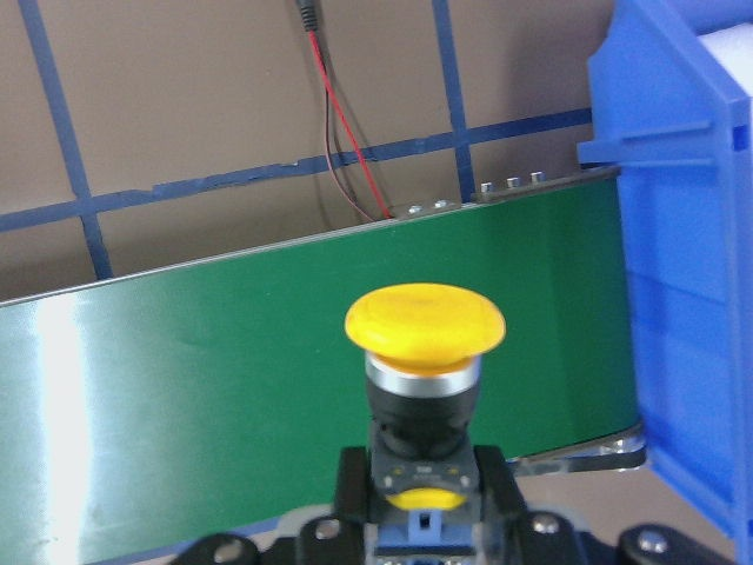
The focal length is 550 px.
What depth would a depth sensor at the camera report for the yellow button located at (425, 326)?
Answer: 5.4in
Test: the yellow button located at (425, 326) width greater than 3.2in?
Answer: nope
